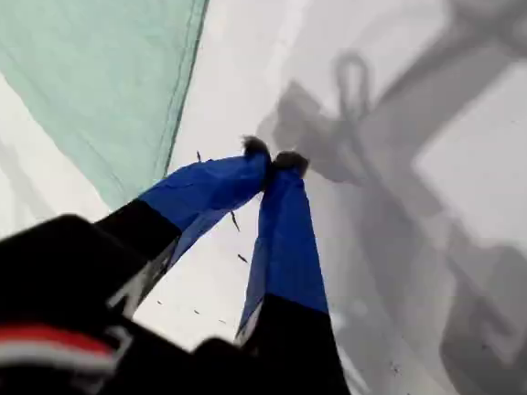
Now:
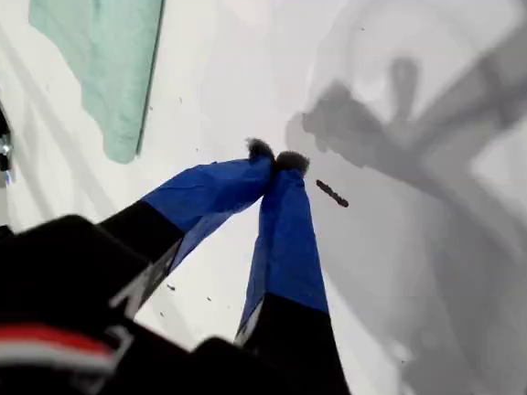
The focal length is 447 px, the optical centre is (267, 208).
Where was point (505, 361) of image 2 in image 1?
[421, 321]
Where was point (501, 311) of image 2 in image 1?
[416, 277]
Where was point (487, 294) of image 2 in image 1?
[404, 263]
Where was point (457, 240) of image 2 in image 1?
[378, 217]
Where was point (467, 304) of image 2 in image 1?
[388, 273]
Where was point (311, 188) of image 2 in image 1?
hidden
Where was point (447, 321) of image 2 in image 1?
[373, 289]
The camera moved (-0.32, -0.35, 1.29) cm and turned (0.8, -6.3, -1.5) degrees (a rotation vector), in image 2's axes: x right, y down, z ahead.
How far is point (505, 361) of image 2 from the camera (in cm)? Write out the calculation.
Same point in image 1: (421, 321)
Lens distortion: small
Corrected for the turn = (421, 321) rotated by (-0.8, 6.3, 1.5) degrees = (476, 338)
Disparity in x = 476 - 505 = -29 px
Pixels from centre = 476 - 267 = 209 px
Depth = (focal length * move right - pixels from centre * move ahead) / disparity = (447 * (-0.32) - 209 * 1.29) / (-29) = (-143.04 - 269.61) / (-29) = -412.65 / (-29) = 14.2 cm
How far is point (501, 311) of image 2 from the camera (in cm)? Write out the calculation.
Same point in image 1: (416, 277)
Lens distortion: small
Corrected for the turn = (416, 277) rotated by (-0.8, 6.3, 1.5) degrees = (471, 291)
Disparity in x = 471 - 501 = -30 px
Pixels from centre = 471 - 267 = 204 px
Depth = (focal length * move right - pixels from centre * move ahead) / disparity = (447 * (-0.32) - 204 * 1.29) / (-30) = (-143.04 - 263.16) / (-30) = -406.2 / (-30) = 13.5 cm
